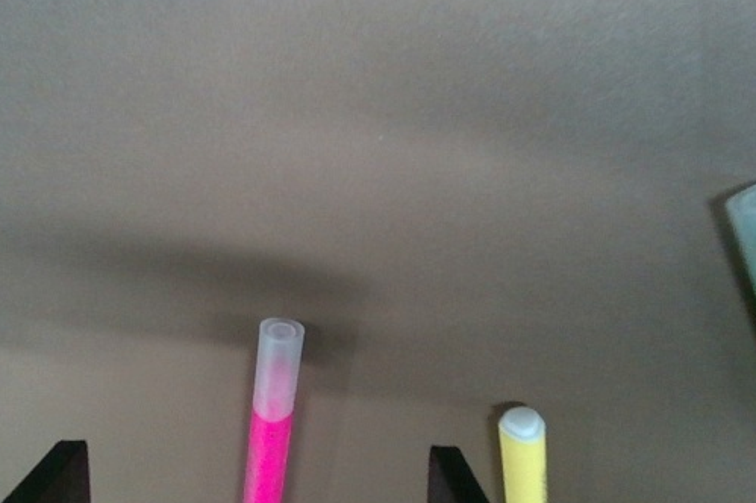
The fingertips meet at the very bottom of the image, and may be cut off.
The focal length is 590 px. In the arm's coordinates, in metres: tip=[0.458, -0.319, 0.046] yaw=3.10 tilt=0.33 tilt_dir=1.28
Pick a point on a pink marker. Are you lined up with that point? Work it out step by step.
Pink marker: at (282, 335)
Spot straight below the gripper: (276, 381)
Offset right in the picture ≈ 0.002 m
Offset up in the picture ≈ 0.017 m
Picture right, in the arm's axes = (cos(yaw), sin(yaw)) = (cos(3.10), sin(3.10)) = (-0.999, 0.042)
Picture up, in the arm's axes = (-sin(yaw), cos(yaw)) = (-0.042, -0.999)
Move = offset right × picture right + offset up × picture up = 0.002 × (-0.999, 0.042) + 0.017 × (-0.042, -0.999) = (-0.003, -0.017) m
Goal = tip + move = (0.458, -0.319) + (-0.003, -0.017) = (0.455, -0.336) m
Distance to move = √((-0.003)² + (-0.017)²) = 0.017 m
Lined up (within 0.02 m)? 0.017 < 0.02, so yes
